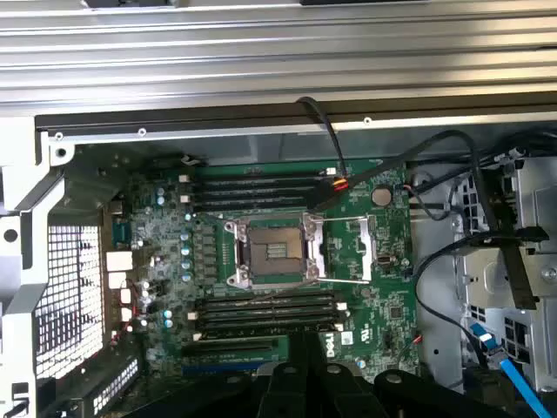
(1) distance point [468, 97] and point [435, 110]
Measure in millimeters. Roughly is fine. Digits only.
Solution: 23
(2) How much distance separates the camera from point [184, 64]? Measure in millimeters. Roughly is fine. Digits only.
Solution: 382
(3) Where along the depth axis is point [184, 247], counting from the camera? Measure in millimeters. Roughly is fine. Digits only.
Solution: 345
